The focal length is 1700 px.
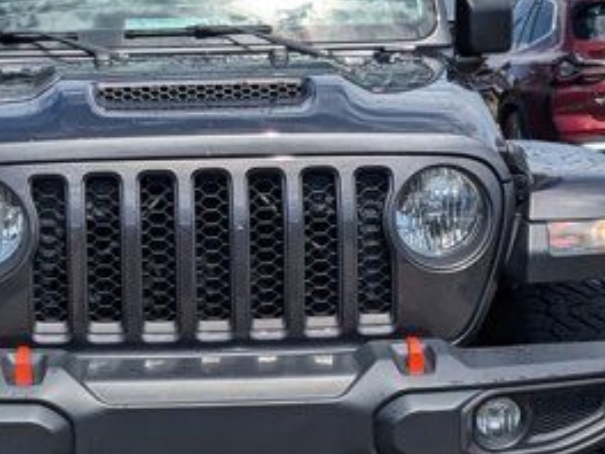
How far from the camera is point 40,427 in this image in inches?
130

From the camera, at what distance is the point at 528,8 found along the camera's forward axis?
1347cm

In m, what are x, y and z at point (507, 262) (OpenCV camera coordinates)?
(0.44, 0.08, 3.74)

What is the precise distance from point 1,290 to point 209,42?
4.78ft

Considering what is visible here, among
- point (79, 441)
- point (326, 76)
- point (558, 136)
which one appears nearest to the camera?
point (79, 441)

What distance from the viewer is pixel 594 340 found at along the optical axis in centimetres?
381

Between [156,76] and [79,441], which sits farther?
[156,76]

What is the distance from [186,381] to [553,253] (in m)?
0.89

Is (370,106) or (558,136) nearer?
(370,106)

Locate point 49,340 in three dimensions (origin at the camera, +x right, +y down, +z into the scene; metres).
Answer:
(-0.53, 0.24, 3.56)

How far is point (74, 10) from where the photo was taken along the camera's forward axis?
15.9 feet

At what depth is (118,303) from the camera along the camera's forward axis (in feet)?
11.7

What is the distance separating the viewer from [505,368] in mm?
3479

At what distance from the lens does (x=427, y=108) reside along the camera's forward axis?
12.6 feet

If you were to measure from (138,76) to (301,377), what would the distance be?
1110 mm

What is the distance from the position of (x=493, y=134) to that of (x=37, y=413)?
1.23m

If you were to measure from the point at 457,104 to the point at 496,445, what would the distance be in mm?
858

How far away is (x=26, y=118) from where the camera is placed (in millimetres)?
3676

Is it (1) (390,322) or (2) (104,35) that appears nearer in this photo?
(1) (390,322)

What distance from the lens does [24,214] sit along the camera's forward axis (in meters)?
3.50

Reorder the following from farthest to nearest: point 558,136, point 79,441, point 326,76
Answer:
point 558,136, point 326,76, point 79,441

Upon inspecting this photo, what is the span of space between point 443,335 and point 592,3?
29.7ft

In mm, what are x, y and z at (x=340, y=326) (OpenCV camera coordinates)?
(79, 211, 3602)
